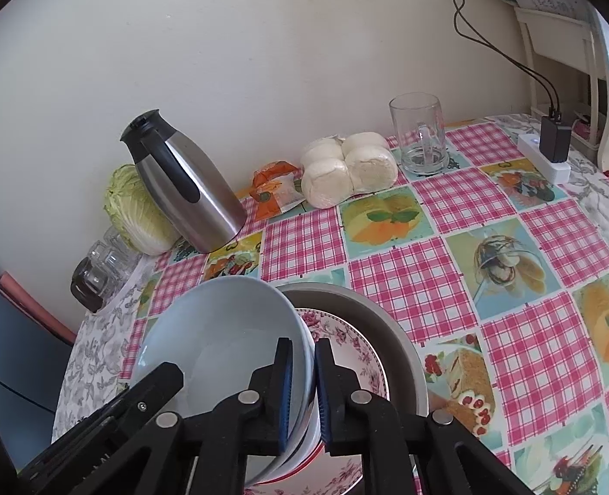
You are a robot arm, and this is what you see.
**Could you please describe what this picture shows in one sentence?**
A black gripper reaches toward a white bowl stacked with a floral plate and a metal bowl on a patterned tablecloth, with a steel jug, a cabbage, white rolls and a glass mug further back.

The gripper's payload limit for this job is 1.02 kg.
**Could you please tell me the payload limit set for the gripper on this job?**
1.02 kg

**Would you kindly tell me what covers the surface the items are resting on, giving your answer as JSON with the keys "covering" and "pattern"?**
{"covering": "tablecloth", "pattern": "pink and white checks alternating with food pictures, with a grey and white marbled border"}

**Work out how far the surface at [129, 111] is from the camera's viewpoint. A rough figure will do.**
Around 18 in.

**Where along the depth axis is the floral plate at [354, 351], counting from the camera? A rough figure will do.**
I'd estimate 8 in.

